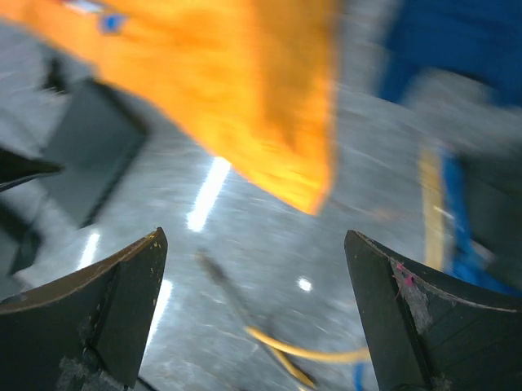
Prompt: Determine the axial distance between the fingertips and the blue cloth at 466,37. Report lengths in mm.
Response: 146

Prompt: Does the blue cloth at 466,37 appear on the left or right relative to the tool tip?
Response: right

